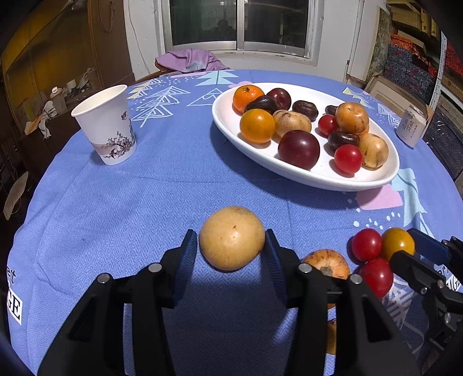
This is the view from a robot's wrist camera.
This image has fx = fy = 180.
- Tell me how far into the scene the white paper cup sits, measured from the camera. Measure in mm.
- 135 mm, roughly.
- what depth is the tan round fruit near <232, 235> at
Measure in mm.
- The camera is 102 mm from the tan round fruit near <232, 235>.
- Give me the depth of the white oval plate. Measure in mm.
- Estimated at 118 mm.
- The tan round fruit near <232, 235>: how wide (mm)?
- About 43 mm across.
